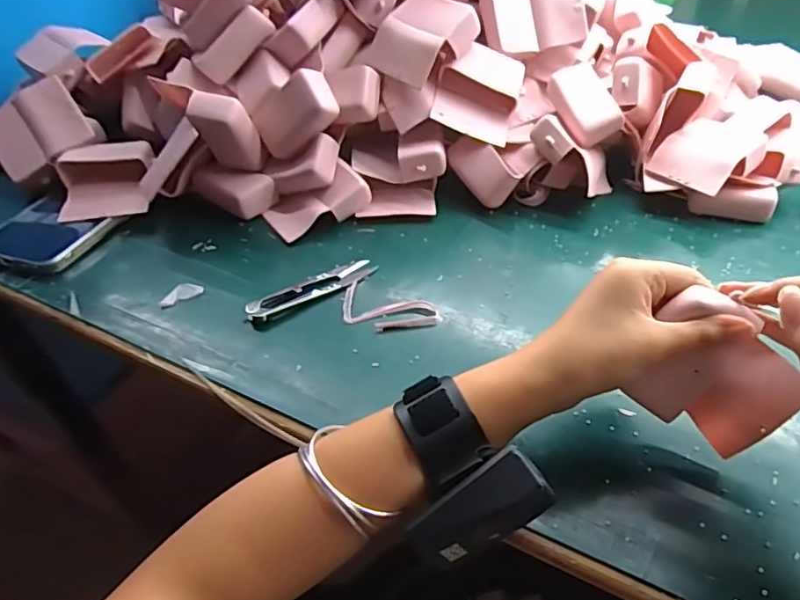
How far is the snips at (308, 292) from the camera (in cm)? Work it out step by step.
Edges: (245, 318), (371, 266)
Real size ≈ 10.5 cm
Size in the image = sqrt((371 - 245)^2 + (318 - 266)^2) = 136 px
Focal length ≈ 580 px
Distance from the camera = focal length * real size / size in the image = 580 * 10.5 / 136 = 44.8 cm
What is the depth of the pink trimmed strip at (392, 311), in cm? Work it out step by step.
Edges: (342, 298), (439, 322)
Real size ≈ 7.5 cm
Size in the image = sqrt((439 - 342)^2 + (322 - 298)^2) = 100 px
Distance from the camera = focal length * real size / size in the image = 580 * 7.5 / 100 = 43.5 cm
